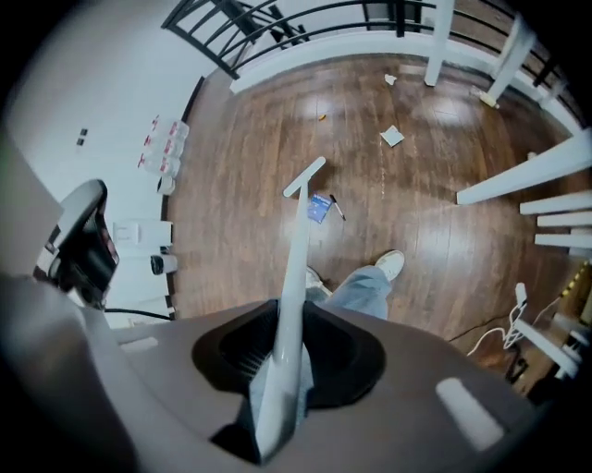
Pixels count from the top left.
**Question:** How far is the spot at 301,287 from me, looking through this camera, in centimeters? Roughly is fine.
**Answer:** ~11 cm

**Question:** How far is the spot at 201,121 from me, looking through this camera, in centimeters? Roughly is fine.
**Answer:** ~128 cm

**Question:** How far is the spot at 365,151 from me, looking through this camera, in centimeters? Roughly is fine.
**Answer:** ~58 cm

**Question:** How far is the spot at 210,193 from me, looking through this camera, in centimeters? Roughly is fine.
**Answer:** ~109 cm

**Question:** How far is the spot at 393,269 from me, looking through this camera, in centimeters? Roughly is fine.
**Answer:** ~50 cm

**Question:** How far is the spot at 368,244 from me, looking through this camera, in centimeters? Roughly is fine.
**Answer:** ~59 cm

